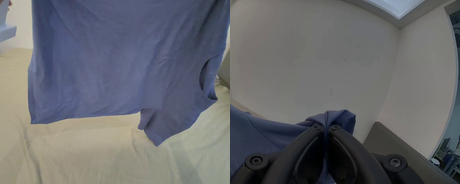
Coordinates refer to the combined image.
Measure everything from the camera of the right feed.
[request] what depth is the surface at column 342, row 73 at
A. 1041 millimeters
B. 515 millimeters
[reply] A
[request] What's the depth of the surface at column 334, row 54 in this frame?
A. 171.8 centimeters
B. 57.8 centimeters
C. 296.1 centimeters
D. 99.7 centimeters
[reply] D
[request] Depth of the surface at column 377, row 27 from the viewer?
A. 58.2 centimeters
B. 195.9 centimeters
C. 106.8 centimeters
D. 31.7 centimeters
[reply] C
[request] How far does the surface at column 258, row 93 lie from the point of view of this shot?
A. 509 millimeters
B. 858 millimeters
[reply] B
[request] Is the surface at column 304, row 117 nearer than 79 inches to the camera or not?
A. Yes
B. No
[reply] A
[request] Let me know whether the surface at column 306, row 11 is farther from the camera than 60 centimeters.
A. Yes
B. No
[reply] A
